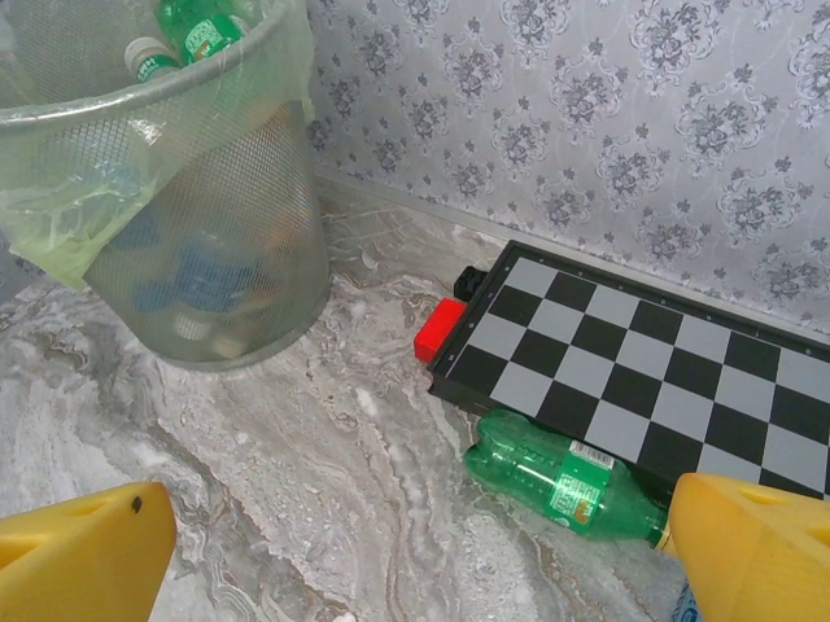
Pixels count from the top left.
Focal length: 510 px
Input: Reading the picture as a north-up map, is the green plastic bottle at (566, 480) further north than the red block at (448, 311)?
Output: no
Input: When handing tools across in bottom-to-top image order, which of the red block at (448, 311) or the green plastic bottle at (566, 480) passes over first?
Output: the green plastic bottle
